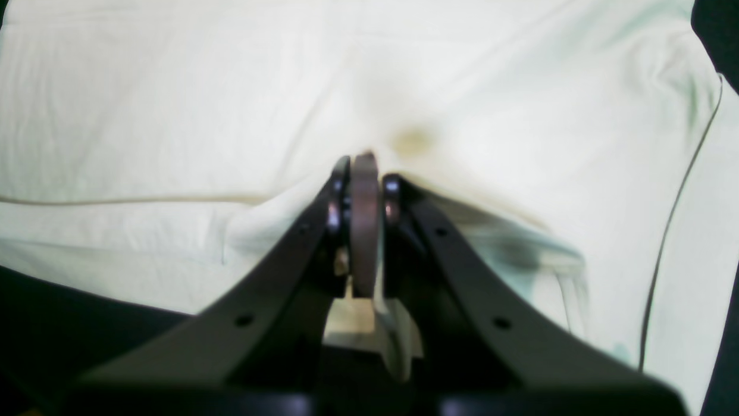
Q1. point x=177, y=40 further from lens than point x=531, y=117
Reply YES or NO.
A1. YES

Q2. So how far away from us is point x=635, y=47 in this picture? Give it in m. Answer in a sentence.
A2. Point x=635, y=47 lies at roughly 0.177 metres from the camera.

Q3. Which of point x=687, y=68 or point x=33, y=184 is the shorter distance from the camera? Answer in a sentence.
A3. Of point x=687, y=68 and point x=33, y=184, the shallower in depth is point x=687, y=68.

